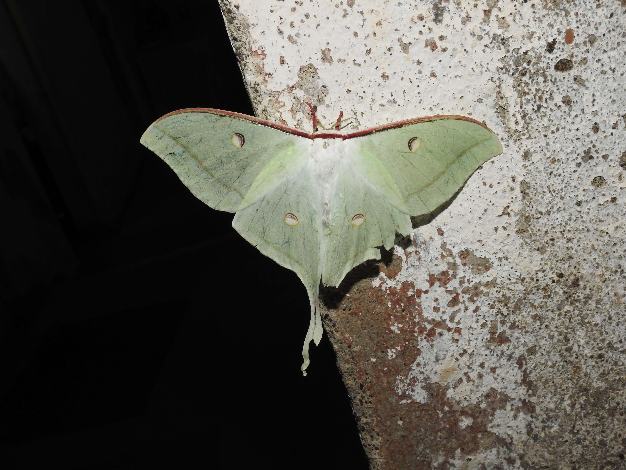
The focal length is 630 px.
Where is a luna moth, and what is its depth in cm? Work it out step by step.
Pixel: (321, 182)
Opposite edges: (141, 140), (501, 152)
Size in pixels = sqrt((501 - 141)^2 + (152 - 140)^2) = 360 px
Real size ≈ 11.5 cm
Depth = focal length * real size / size in pixels = 630 * 11.5 / 360 = 20.1 cm
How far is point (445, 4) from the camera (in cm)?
21.3
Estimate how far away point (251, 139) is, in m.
0.198
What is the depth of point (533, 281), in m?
0.234
